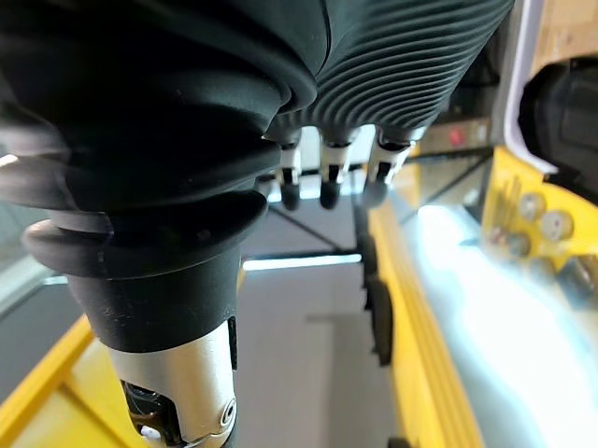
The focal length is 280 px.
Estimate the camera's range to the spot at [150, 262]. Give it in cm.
Somewhere near 6.1cm.
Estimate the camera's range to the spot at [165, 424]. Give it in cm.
Somewhere near 8.1cm.
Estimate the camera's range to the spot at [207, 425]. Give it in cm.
Somewhere near 8.6cm.
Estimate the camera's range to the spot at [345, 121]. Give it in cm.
Somewhere near 10.6cm.
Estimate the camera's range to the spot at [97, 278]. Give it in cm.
Somewhere near 6.5cm.
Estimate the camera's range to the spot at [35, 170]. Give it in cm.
Somewhere near 5.5cm.
